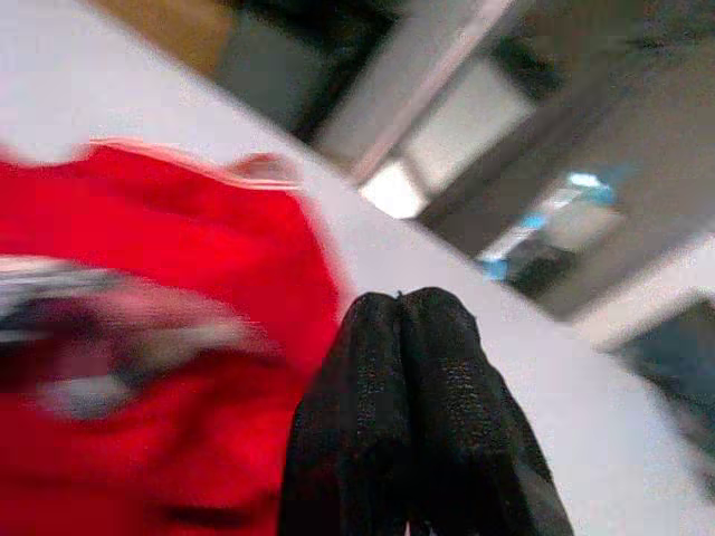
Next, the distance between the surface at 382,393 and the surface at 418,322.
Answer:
~1.9 centimetres
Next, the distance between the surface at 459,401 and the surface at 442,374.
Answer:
Roughly 0.5 centimetres.
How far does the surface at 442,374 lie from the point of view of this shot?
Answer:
I'd say 6.6 centimetres.
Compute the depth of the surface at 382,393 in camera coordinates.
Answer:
The depth is 6.3 centimetres.
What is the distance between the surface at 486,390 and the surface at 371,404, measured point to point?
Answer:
Straight line: 1.7 centimetres.
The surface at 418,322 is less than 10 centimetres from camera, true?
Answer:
Yes
